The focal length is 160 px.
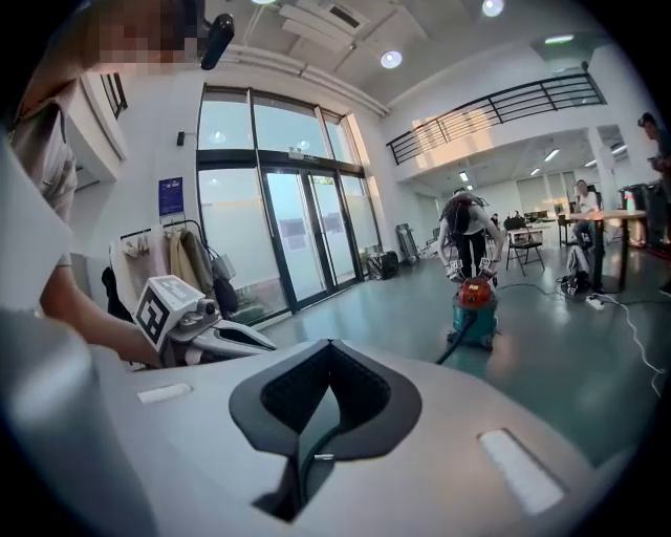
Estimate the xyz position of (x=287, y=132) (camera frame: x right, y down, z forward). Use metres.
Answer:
(-0.856, -2.537, 2.548)

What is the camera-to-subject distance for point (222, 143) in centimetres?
183.2

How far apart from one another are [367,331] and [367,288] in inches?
55.04

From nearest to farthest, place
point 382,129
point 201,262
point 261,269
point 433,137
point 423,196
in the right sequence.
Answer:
point 201,262, point 261,269, point 433,137, point 382,129, point 423,196

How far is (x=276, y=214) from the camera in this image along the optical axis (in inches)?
94.10

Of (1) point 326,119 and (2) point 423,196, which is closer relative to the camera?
(1) point 326,119

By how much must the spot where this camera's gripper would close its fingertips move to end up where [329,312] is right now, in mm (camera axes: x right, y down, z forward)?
(-21, 673, 2147)

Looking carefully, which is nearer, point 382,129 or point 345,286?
point 345,286

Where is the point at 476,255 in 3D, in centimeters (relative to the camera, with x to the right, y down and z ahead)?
(146.7, -6.9, 128.1)

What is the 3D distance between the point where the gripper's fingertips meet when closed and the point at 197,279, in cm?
159.2

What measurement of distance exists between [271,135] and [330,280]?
2.915m

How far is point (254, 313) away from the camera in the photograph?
2.145 metres

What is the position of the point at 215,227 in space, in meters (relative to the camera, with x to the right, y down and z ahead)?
(-1.580, -0.478, 1.860)

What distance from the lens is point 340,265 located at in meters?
3.123

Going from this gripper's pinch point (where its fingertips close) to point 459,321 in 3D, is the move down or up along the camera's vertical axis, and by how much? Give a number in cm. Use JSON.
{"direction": "down", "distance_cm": 36.2}

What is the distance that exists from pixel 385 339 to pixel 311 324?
0.991m

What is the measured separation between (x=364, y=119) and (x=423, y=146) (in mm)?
1816

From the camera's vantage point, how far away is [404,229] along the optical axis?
3.922 meters

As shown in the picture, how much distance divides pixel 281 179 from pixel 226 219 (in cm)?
112.5

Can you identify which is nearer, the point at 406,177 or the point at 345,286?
the point at 345,286

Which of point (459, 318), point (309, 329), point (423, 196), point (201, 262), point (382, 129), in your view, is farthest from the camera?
point (423, 196)

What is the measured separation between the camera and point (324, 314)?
7.242ft

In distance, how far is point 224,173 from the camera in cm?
192.1

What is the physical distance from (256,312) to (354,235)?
238.4 centimetres

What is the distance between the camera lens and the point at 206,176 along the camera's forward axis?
5.766 ft

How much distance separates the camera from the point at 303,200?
8.820ft

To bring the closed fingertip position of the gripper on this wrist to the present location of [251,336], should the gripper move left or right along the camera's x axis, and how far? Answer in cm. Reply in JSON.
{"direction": "left", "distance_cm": 11.8}
